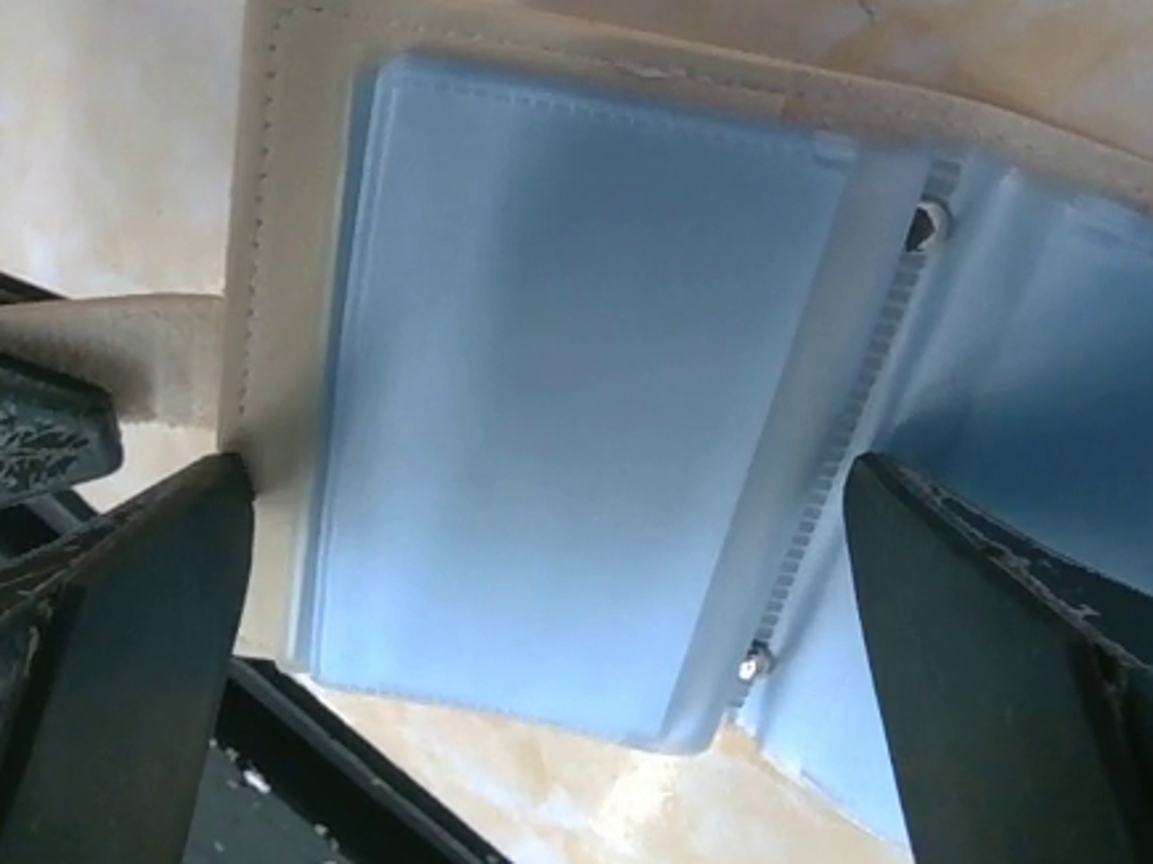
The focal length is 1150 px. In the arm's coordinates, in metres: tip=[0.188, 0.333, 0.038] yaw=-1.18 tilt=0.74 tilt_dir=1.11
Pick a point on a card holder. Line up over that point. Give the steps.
Card holder: at (568, 388)
Going straight down, the gripper lands at: (548, 475)
Error right in the image: about 0.007 m
Error up in the image: about 0.017 m
Image right, in the arm's axes = (cos(yaw), sin(yaw)) = (cos(-1.18), sin(-1.18)) = (0.381, -0.925)
Image up, in the arm's axes = (-sin(yaw), cos(yaw)) = (0.925, 0.381)
Move = error right * image right + error up * image up = 0.007 * (0.381, -0.925) + 0.017 * (0.925, 0.381) = (0.018, 0.000) m
New position = tip + move = (0.188, 0.333) + (0.018, 0.000) = (0.206, 0.333) m
Length of the move = sqrt(0.018^2 + 0.000^2) = 0.018 m
Lined up before the move (within 0.02 m)? 0.018 < 0.02, so yes
